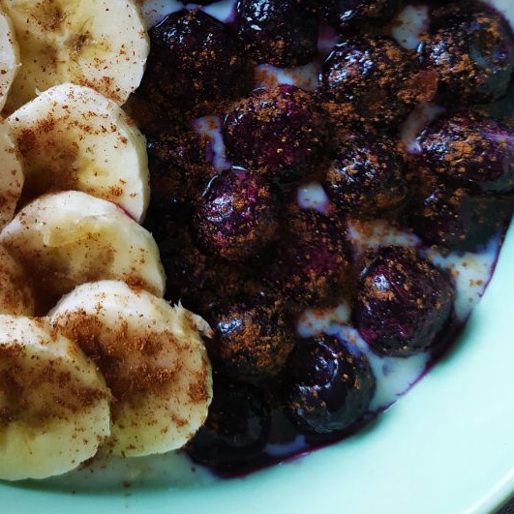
distance camera the banana slice at (12, 400)
Measure in centimeters.
21.9 centimeters.

Please estimate how far the banana slice at (12, 400) lies from the cooked blueberry at (373, 81). Measure in centimeters.
7.5 centimeters.

What depth would a depth sensor at the camera report for the cooked blueberry at (373, 81) (centimeters)?
23.0 centimeters.

What is the true 3D distance from the surface at (15, 341) to the surface at (423, 140) (centimeters)?
7.4 centimeters.

So how far away from us is the surface at (423, 140) in this picture (centimeters)?
23.4 centimeters.

Report the depth value at the surface at (411, 226). Measure in centimeters.
23.6 centimeters.

How far away from the viewer does the surface at (412, 316) sit (centimeters)?
22.5 centimeters.

The surface at (412, 316) from the surface at (411, 226), distance (centimeters)?
1.7 centimeters.

